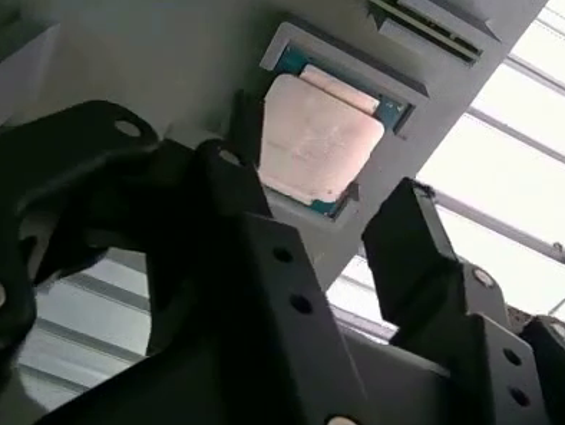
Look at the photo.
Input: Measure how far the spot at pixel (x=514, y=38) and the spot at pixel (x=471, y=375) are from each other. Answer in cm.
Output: 14 cm
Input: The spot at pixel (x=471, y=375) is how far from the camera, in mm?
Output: 90 mm
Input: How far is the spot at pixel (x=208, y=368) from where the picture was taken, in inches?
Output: 3 in
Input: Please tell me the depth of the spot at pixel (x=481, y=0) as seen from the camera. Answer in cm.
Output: 18 cm
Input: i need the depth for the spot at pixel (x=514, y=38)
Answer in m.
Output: 0.19 m
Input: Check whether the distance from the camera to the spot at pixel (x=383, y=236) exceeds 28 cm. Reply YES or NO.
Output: NO
